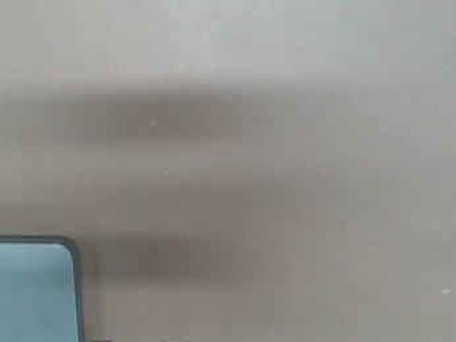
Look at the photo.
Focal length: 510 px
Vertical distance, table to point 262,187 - 0.000 m
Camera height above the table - 0.292 m
